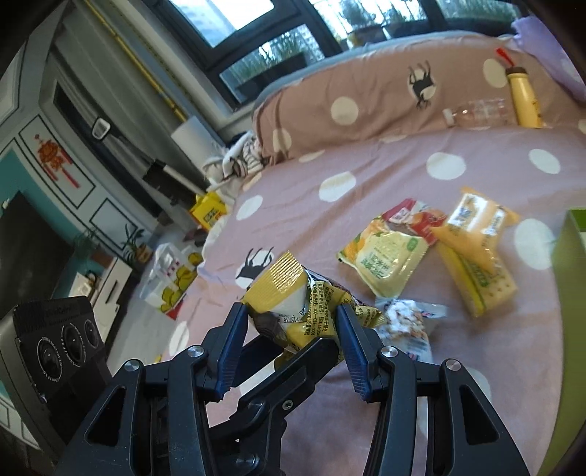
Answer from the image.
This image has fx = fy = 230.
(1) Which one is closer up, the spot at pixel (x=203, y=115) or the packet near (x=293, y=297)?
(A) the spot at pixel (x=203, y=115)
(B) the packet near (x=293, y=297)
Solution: B
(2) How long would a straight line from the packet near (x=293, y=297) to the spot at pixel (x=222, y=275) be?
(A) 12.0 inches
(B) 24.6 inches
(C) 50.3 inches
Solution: A
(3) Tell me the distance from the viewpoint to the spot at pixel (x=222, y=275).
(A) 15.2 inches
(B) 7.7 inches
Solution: A
